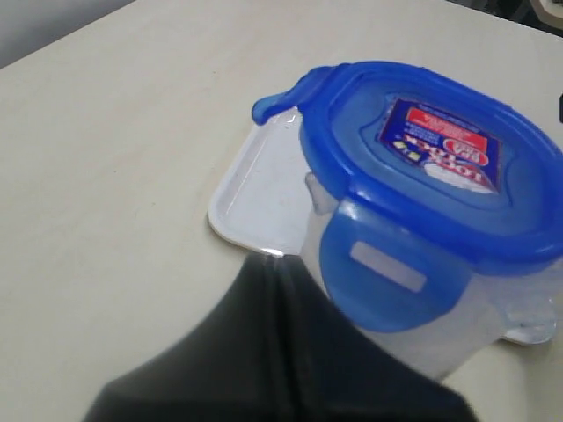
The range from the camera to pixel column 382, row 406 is 5.2 cm.
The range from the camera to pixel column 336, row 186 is 12.1 cm.
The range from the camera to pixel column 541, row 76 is 63.8 cm.
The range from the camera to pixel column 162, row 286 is 27.9 cm.
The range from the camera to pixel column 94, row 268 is 28.1 cm.
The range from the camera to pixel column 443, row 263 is 11.4 cm.
